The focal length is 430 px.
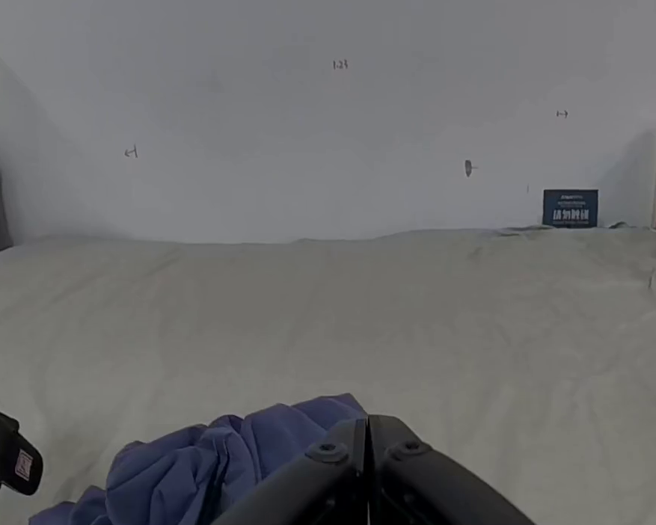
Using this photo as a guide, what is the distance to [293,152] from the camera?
1.123 m

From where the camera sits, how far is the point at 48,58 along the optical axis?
1.121 metres

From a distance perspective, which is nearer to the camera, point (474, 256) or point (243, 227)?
point (474, 256)

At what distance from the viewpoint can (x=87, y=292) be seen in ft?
2.580

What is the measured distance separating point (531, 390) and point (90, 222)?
1340mm

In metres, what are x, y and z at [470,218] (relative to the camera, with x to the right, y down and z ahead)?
(0.390, -0.119, 1.115)

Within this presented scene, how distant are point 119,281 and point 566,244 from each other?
1006mm

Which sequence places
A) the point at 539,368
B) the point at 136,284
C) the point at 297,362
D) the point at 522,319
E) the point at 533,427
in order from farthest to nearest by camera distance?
the point at 136,284 > the point at 522,319 > the point at 297,362 > the point at 539,368 > the point at 533,427

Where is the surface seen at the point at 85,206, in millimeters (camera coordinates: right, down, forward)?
(-800, -170, 1256)

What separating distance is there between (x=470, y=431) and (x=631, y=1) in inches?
49.38

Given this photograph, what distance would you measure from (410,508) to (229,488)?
237 mm

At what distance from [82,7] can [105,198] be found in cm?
62.9

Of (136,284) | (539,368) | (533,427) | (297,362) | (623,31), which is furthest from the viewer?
(623,31)

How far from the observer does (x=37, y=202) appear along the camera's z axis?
1279 millimetres

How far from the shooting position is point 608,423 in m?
0.351

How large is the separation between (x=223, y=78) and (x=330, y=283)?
2.238 ft

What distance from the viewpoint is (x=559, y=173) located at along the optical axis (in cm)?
104.4

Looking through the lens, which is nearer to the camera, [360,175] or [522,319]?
[522,319]

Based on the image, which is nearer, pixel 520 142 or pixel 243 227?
pixel 520 142

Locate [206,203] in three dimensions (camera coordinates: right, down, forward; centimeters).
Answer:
(-35.5, -16.8, 119.6)

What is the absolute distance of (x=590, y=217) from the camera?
106.5 centimetres

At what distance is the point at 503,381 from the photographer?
0.449 meters

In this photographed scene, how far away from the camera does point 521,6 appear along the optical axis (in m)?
0.918
